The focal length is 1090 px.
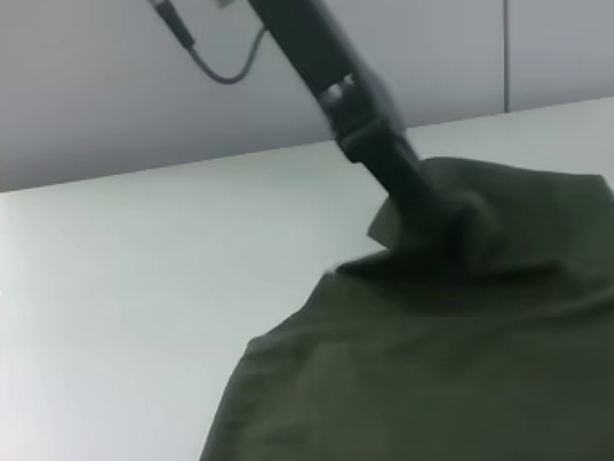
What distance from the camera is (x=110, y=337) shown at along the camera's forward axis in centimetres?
58.7

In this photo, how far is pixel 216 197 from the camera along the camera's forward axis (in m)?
0.75

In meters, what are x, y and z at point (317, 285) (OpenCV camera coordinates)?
(0.006, 0.031, 0.610)

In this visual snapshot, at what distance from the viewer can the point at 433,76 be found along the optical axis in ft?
2.83

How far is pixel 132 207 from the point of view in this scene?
0.75 m

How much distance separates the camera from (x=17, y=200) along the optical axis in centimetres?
78.6

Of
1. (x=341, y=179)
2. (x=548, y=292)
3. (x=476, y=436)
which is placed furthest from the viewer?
(x=341, y=179)

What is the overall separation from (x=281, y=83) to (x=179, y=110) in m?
0.08

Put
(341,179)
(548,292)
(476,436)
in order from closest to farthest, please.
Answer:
(476,436), (548,292), (341,179)

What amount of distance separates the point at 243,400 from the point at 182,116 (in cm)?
38.9

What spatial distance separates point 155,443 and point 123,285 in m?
0.17

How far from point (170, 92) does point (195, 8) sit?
6.8 cm

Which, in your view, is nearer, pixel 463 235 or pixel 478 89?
pixel 463 235

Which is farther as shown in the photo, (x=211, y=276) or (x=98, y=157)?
(x=98, y=157)

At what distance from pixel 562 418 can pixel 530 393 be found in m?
0.02

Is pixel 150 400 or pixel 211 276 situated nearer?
pixel 150 400

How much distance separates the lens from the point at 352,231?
2.223 feet

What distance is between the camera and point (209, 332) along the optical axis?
58.0cm

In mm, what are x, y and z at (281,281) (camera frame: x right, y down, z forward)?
(-15, 30, 627)

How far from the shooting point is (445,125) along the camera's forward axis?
83.4 cm

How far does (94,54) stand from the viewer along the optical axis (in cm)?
81.2

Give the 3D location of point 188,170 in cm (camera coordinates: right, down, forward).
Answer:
(-8.9, -4.5, 81.0)

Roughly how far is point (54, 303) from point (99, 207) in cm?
13.9
